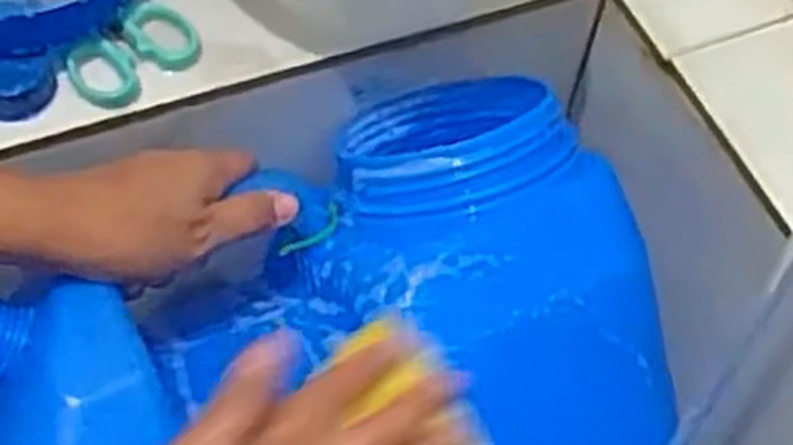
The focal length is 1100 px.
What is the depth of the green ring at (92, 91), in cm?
54.5
